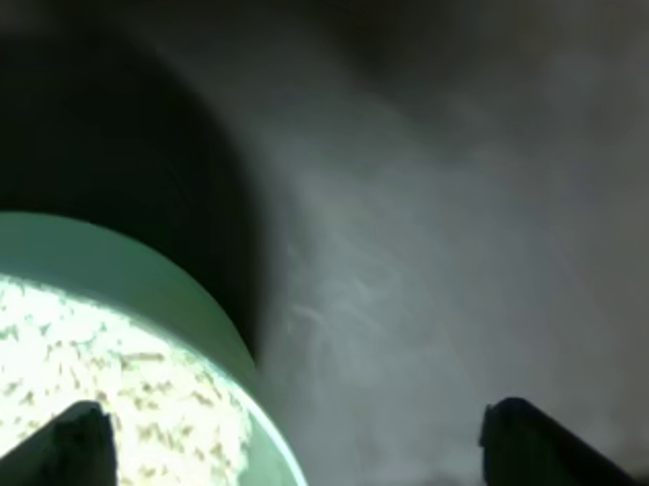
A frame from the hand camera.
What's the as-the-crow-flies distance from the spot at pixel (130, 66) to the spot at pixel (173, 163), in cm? 2.1 cm
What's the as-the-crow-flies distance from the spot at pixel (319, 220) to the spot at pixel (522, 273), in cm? 4.9 cm
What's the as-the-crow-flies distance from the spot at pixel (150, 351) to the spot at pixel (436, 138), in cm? 7.3 cm
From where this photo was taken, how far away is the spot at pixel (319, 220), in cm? 14.3 cm
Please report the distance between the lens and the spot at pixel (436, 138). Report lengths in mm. 138 mm
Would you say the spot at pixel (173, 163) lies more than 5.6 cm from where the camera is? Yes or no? Yes
